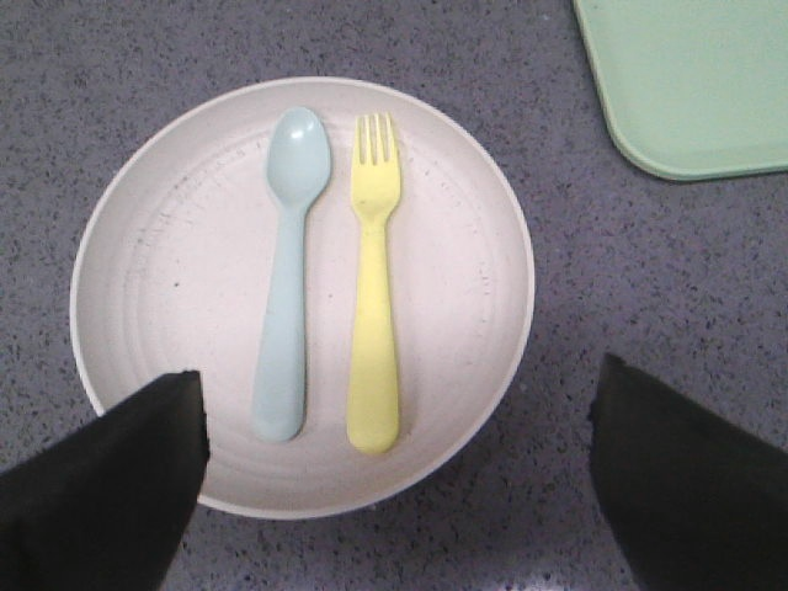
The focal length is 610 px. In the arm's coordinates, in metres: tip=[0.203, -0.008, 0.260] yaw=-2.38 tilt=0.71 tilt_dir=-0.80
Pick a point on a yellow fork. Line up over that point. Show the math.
Yellow fork: pixel (373, 394)
Going straight down, the gripper lands at: (385, 470)
Offset right in the picture: about -0.006 m
Offset up in the picture: about 0.030 m
Picture right, in the arm's axes = (cos(yaw), sin(yaw)) = (cos(-2.38), sin(-2.38)) = (-0.724, -0.690)
Picture up, in the arm's axes = (-sin(yaw), cos(yaw)) = (0.690, -0.724)
Move = offset right * picture right + offset up * picture up = -0.006 * (-0.724, -0.690) + 0.030 * (0.690, -0.724) = (0.025, -0.018) m
Target = tip + move = (0.203, -0.008) + (0.025, -0.018) = (0.228, -0.026) m
Distance to move = sqrt(0.025^2 + (-0.018)^2) = 0.031 m
Lined up already (within 0.02 m)? 0.031 >= 0.02, so no
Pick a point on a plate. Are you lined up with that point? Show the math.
Plate: pixel (176, 253)
Going straight down, the gripper lands at: (385, 470)
Offset right in the picture: about -0.104 m
Offset up in the picture: about 0.099 m
Picture right, in the arm's axes = (cos(yaw), sin(yaw)) = (cos(-2.38), sin(-2.38)) = (-0.724, -0.690)
Picture up, in the arm's axes = (-sin(yaw), cos(yaw)) = (0.690, -0.724)
Move = offset right * picture right + offset up * picture up = -0.104 * (-0.724, -0.690) + 0.099 * (0.690, -0.724) = (0.144, 0.000) m
Target = tip + move = (0.203, -0.008) + (0.144, 0.000) = (0.347, -0.008) m
Distance to move = sqrt(0.144^2 + 0.000^2) = 0.144 m
Lined up (within 0.02 m)? 0.144 >= 0.02, so no
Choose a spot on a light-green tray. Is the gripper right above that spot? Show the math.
Light-green tray: pixel (691, 73)
Going straight down, the gripper lands at: (385, 470)
Offset right in the picture: about 0.159 m
Offset up in the picture: about 0.207 m
Picture right, in the arm's axes = (cos(yaw), sin(yaw)) = (cos(-2.38), sin(-2.38)) = (-0.724, -0.690)
Picture up, in the arm's axes = (-sin(yaw), cos(yaw)) = (0.690, -0.724)
Move = offset right * picture right + offset up * picture up = 0.159 * (-0.724, -0.690) + 0.207 * (0.690, -0.724) = (0.028, -0.260) m
Target = tip + move = (0.203, -0.008) + (0.028, -0.260) = (0.231, -0.268) m
Distance to move = sqrt(0.028^2 + (-0.260)^2) = 0.262 m
Lined up (within 0.02 m)? 0.262 >= 0.02, so no
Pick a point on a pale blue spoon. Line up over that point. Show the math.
Pale blue spoon: pixel (299, 153)
Going straight down, the gripper lands at: (385, 470)
Offset right in the picture: about -0.047 m
Offset up in the picture: about 0.152 m
Picture right, in the arm's axes = (cos(yaw), sin(yaw)) = (cos(-2.38), sin(-2.38)) = (-0.724, -0.690)
Picture up, in the arm's axes = (-sin(yaw), cos(yaw)) = (0.690, -0.724)
Move = offset right * picture right + offset up * picture up = -0.047 * (-0.724, -0.690) + 0.152 * (0.690, -0.724) = (0.139, -0.078) m
Target = tip + move = (0.203, -0.008) + (0.139, -0.078) = (0.342, -0.086) m
Distance to move = sqrt(0.139^2 + (-0.078)^2) = 0.159 m
Lined up already (within 0.02 m)? 0.159 >= 0.02, so no
